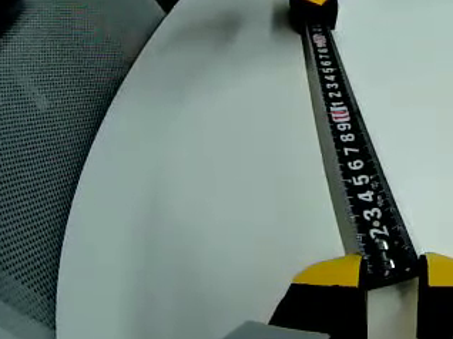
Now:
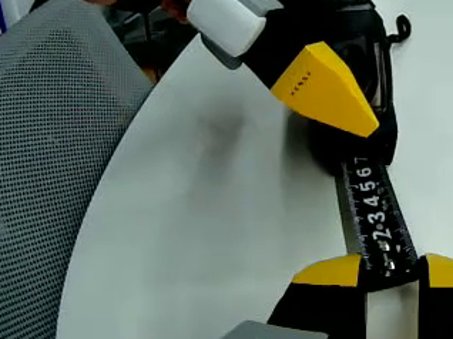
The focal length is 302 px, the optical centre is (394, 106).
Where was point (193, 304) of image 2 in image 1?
[210, 95]
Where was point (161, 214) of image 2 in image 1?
[189, 64]
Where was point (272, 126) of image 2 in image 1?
[262, 19]
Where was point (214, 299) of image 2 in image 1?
[225, 90]
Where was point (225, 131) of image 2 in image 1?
[231, 25]
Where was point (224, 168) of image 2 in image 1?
[232, 39]
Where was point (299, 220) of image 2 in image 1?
[279, 52]
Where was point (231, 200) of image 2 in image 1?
[238, 50]
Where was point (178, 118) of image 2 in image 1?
[194, 24]
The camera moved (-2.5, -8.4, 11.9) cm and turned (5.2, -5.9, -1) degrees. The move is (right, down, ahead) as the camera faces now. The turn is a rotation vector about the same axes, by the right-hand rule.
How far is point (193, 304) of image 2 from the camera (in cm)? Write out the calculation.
Match in image 1: (210, 95)
Lens distortion: too large to triangulate
Depth by eye ≈ 9.4 cm
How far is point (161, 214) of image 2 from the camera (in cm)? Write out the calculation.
Match in image 1: (189, 64)
Lens distortion: too large to triangulate
Depth by eye ≈ 13.0 cm
